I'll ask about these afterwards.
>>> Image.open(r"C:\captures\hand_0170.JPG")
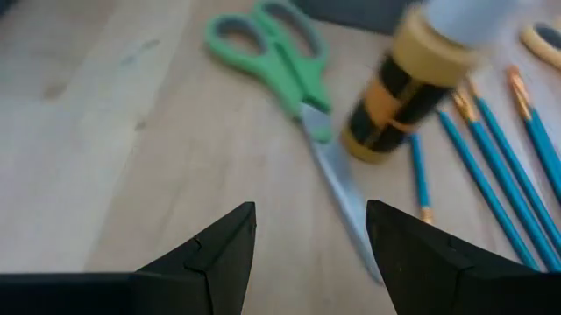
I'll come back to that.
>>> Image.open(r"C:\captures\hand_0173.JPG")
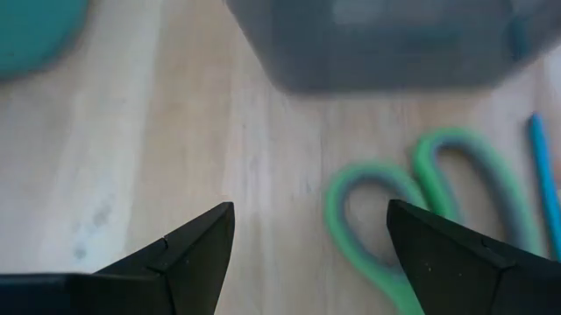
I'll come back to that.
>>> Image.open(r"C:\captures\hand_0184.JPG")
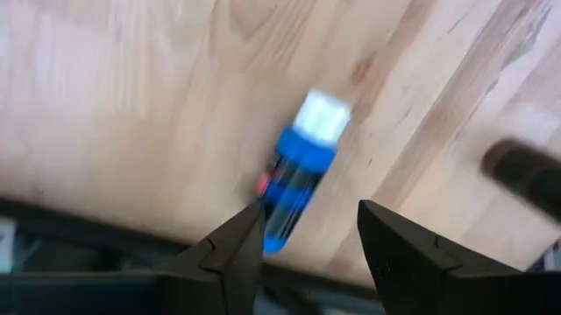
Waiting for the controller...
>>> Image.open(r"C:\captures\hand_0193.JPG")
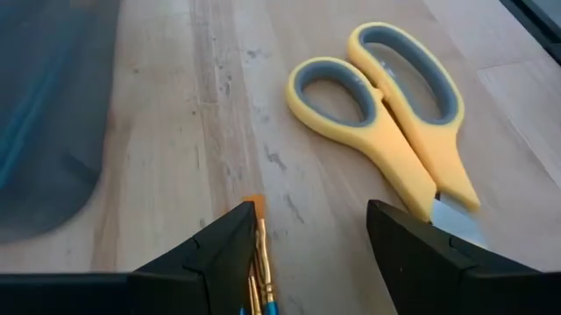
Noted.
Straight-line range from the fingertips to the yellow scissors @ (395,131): 0.05 m.
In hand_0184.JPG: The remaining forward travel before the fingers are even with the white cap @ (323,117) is 0.07 m.
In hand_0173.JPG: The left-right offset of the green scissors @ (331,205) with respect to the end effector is 0.01 m to the right.
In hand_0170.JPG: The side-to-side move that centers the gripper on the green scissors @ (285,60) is 0.01 m to the left.
